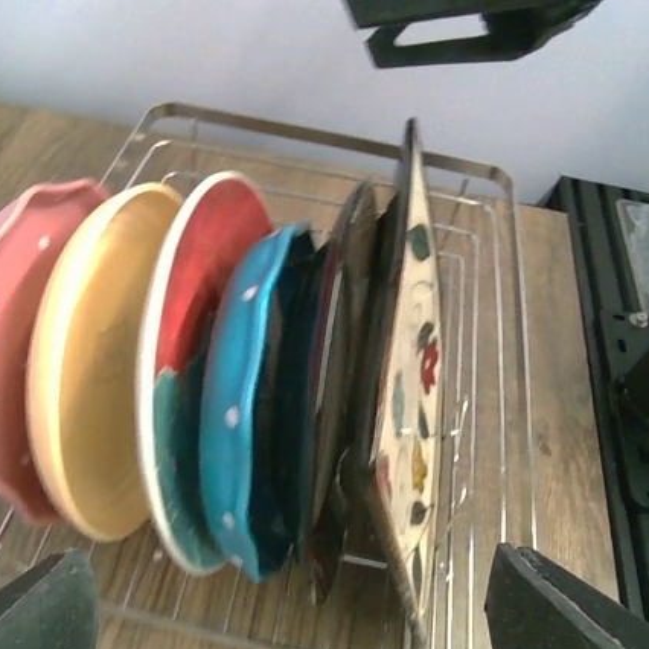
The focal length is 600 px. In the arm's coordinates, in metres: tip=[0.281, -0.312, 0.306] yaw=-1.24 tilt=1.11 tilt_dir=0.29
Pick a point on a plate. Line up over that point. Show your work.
Plate: at (92, 310)
Going straight down, the gripper lands: below the picture
Error right in the picture ≈ -0.093 m
Error up in the picture ≈ 0.187 m
Picture right, in the arm's axes = (cos(yaw), sin(yaw)) = (cos(-1.24), sin(-1.24)) = (0.325, -0.946)
Picture up, in the arm's axes = (-sin(yaw), cos(yaw)) = (0.946, 0.325)
Move = error right × picture right + error up × picture up = -0.093 × (0.325, -0.946) + 0.187 × (0.946, 0.325) = (0.147, 0.149) m
Target = tip + move = (0.281, -0.312) + (0.147, 0.149) = (0.428, -0.163) m
Distance to move = √(0.147² + 0.149²) = 0.209 m
Already lined up (within 0.02 m)? 0.209 ≥ 0.02, so no
